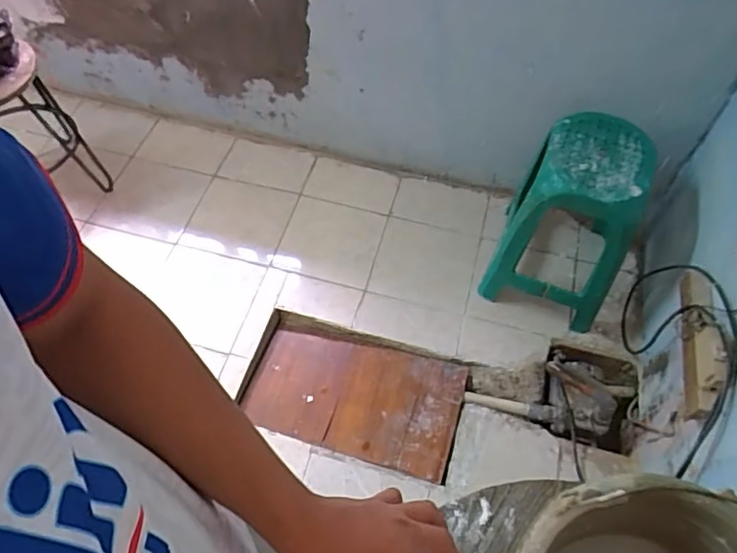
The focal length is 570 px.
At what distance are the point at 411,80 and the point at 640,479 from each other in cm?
140.1

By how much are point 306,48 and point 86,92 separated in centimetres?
100.2

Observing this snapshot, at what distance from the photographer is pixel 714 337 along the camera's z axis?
3.797 feet

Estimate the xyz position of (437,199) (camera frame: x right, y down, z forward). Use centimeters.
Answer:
(22.9, -25.5, 189.4)

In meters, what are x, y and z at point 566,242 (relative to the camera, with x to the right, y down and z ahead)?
(0.622, -0.107, 1.802)

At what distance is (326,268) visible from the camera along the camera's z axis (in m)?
1.756

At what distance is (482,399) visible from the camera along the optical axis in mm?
1551

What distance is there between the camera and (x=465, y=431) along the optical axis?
1505 mm

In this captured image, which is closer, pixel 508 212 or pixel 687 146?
pixel 687 146

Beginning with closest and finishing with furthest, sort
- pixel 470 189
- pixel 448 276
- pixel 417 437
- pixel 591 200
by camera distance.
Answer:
pixel 591 200
pixel 417 437
pixel 448 276
pixel 470 189

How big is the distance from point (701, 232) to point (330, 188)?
1.100 metres

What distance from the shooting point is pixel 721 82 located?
4.674 ft

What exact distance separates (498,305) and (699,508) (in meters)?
1.163

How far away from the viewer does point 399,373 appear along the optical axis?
5.178 ft

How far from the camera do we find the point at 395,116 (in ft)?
5.882

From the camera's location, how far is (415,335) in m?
1.638

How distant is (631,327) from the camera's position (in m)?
1.662

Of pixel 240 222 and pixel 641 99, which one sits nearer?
pixel 641 99

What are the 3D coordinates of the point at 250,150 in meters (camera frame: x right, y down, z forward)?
(-0.413, -0.440, 2.004)

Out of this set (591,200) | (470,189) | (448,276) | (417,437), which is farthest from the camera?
(470,189)

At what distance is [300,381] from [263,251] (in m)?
0.471

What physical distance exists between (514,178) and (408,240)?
1.324ft

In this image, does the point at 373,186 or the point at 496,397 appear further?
the point at 373,186
